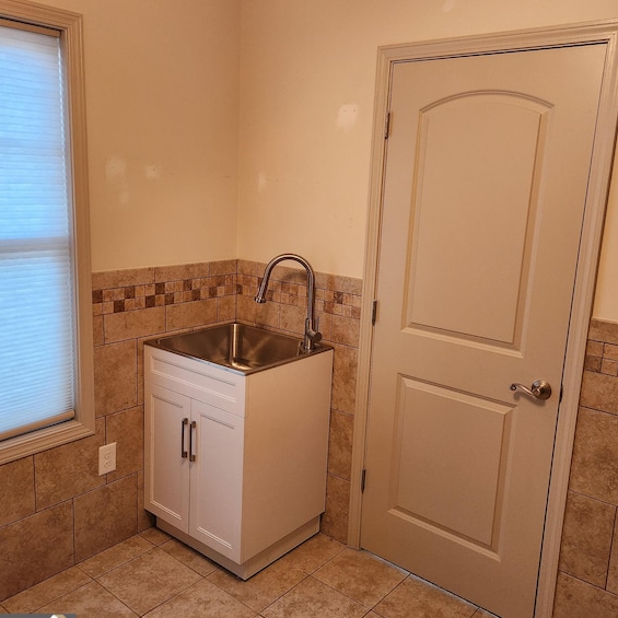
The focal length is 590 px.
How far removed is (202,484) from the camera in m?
2.45

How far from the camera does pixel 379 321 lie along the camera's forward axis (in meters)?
2.44

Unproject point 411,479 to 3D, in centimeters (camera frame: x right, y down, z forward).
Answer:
(43, 71, 243)

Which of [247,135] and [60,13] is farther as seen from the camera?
[247,135]

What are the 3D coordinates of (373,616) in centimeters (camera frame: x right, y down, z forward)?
(25, 117, 224)

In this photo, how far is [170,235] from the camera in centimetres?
261

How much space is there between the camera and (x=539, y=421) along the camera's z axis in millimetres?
2053

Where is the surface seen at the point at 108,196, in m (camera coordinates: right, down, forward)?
(-0.80, -0.45, 2.36)

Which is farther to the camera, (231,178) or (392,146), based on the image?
(231,178)

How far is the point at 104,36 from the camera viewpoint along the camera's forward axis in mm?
2237

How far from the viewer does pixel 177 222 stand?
104 inches

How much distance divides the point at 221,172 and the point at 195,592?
5.97 ft

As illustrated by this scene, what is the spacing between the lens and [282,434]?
7.97 ft

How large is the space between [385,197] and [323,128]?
0.45m

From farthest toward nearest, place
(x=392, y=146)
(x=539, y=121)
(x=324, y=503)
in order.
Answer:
(x=324, y=503) → (x=392, y=146) → (x=539, y=121)

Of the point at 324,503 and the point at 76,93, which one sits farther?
the point at 324,503

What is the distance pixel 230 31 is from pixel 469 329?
1740 mm

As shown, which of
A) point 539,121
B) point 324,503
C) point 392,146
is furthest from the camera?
point 324,503

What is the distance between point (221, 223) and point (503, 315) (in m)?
1.41

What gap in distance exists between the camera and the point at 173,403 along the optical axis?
8.28 ft

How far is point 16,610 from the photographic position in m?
2.20

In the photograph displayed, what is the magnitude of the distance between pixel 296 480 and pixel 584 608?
1.17 meters

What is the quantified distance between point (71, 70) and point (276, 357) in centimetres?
146
